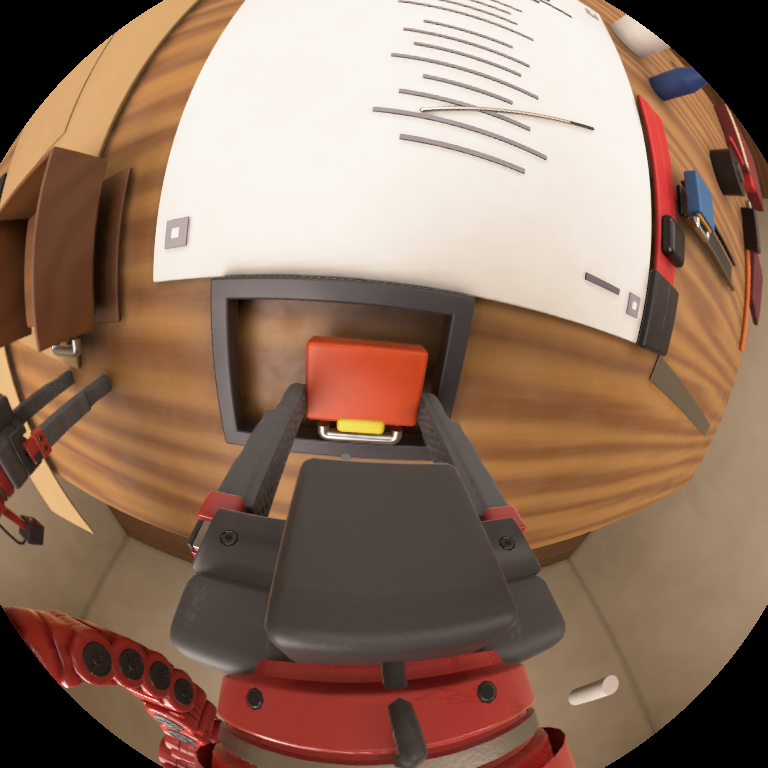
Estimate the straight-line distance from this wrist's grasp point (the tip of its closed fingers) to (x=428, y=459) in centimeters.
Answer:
6.9

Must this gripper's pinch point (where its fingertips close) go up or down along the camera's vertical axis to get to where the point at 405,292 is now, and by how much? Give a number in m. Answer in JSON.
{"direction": "up", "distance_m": 0.062}

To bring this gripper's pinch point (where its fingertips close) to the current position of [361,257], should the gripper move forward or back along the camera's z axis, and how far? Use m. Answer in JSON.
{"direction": "back", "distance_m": 0.018}

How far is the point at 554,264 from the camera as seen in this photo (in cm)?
15.6

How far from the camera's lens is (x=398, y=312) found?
0.565 feet

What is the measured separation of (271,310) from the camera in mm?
165

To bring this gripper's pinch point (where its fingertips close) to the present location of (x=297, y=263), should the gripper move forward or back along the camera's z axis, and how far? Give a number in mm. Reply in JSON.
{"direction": "back", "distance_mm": 20}

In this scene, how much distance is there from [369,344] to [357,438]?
6.2 cm

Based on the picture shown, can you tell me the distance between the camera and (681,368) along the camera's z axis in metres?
0.21

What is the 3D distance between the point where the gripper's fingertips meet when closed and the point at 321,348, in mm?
44

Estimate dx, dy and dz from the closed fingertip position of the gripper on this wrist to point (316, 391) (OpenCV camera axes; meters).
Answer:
(-0.026, -0.006, -0.015)

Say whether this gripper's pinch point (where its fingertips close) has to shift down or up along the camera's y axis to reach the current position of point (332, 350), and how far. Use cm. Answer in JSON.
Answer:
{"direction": "up", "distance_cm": 2.9}

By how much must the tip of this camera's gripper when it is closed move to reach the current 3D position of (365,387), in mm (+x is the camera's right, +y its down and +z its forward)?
(3, -8, -14)

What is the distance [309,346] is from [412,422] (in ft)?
0.25

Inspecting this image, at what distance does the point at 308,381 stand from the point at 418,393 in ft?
0.21

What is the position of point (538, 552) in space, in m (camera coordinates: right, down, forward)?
(1.320, 1.440, 1.693)

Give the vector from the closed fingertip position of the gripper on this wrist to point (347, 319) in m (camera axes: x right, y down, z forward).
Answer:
(-0.011, -0.053, 0.004)

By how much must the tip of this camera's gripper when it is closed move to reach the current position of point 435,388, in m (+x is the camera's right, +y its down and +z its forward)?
(0.048, -0.007, 0.007)

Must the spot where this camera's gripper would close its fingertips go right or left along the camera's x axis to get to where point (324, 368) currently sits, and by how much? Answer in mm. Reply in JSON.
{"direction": "left", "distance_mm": 20}

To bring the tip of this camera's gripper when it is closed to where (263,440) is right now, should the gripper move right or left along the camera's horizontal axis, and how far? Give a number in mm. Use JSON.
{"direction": "left", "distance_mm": 36}
